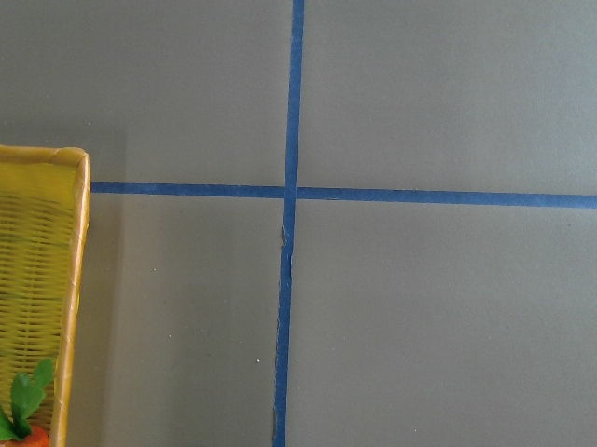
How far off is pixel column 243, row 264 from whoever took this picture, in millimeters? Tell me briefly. From where the picture was taken, pixel column 243, row 264 is about 363 millimeters away.
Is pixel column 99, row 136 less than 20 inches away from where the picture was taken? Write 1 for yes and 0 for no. 1
